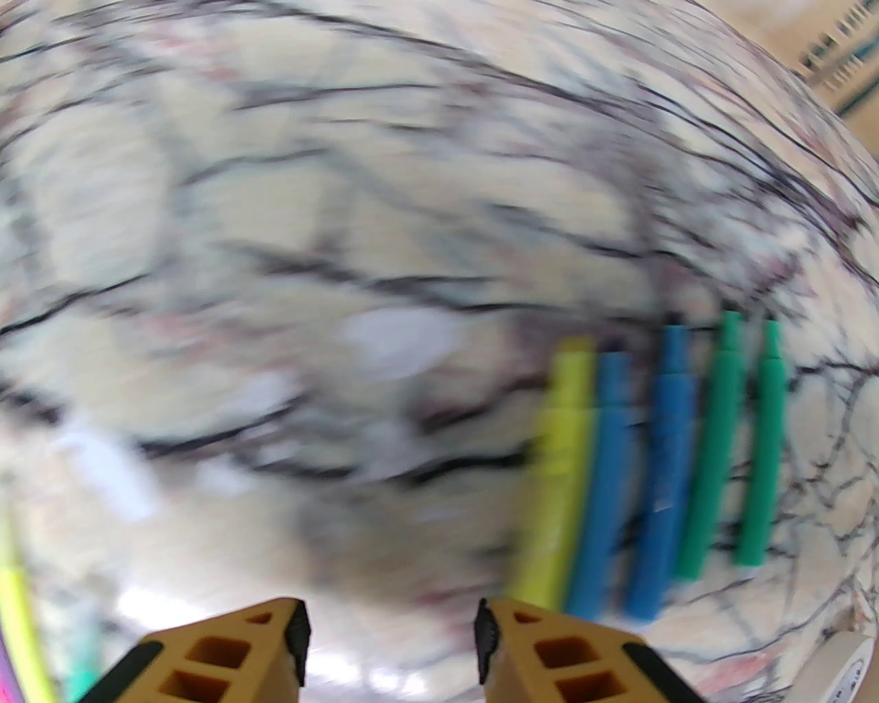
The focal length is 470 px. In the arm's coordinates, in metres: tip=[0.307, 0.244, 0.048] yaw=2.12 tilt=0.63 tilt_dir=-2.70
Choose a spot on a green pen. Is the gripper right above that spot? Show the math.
Green pen: at (773, 379)
Spot straight below the gripper: (391, 533)
Offset right in the image: about 0.170 m
Offset up in the image: about 0.046 m
Image right, in the arm's axes = (cos(yaw), sin(yaw)) = (cos(2.12), sin(2.12)) = (-0.522, 0.853)
Image up, in the arm's axes = (-sin(yaw), cos(yaw)) = (-0.853, -0.522)
Move = offset right * image right + offset up * image up = 0.170 * (-0.522, 0.853) + 0.046 * (-0.853, -0.522) = (-0.128, 0.121) m
New position = tip + move = (0.307, 0.244) + (-0.128, 0.121) = (0.179, 0.365) m
Length of the move = sqrt((-0.128)^2 + 0.121^2) = 0.176 m
Lined up (within 0.02 m)? 0.176 >= 0.02, so no
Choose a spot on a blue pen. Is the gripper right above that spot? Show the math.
Blue pen: at (673, 421)
Spot straight below the gripper: (391, 533)
Offset right in the image: about 0.101 m
Offset up in the image: about 0.032 m
Image right, in the arm's axes = (cos(yaw), sin(yaw)) = (cos(2.12), sin(2.12)) = (-0.522, 0.853)
Image up, in the arm's axes = (-sin(yaw), cos(yaw)) = (-0.853, -0.522)
Move = offset right * image right + offset up * image up = 0.101 * (-0.522, 0.853) + 0.032 * (-0.853, -0.522) = (-0.080, 0.069) m
New position = tip + move = (0.307, 0.244) + (-0.080, 0.069) = (0.227, 0.313) m
Length of the move = sqrt((-0.080)^2 + 0.069^2) = 0.106 m
Lined up (within 0.02 m)? 0.106 >= 0.02, so no
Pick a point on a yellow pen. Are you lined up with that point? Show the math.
Yellow pen: at (560, 467)
Spot straight below the gripper: (391, 533)
Offset right in the image: about 0.053 m
Offset up in the image: about 0.020 m
Image right, in the arm's axes = (cos(yaw), sin(yaw)) = (cos(2.12), sin(2.12)) = (-0.522, 0.853)
Image up, in the arm's axes = (-sin(yaw), cos(yaw)) = (-0.853, -0.522)
Move = offset right * image right + offset up * image up = 0.053 * (-0.522, 0.853) + 0.020 * (-0.853, -0.522) = (-0.045, 0.035) m
New position = tip + move = (0.307, 0.244) + (-0.045, 0.035) = (0.262, 0.279) m
Length of the move = sqrt((-0.045)^2 + 0.035^2) = 0.057 m
Lined up (within 0.02 m)? 0.057 >= 0.02, so no
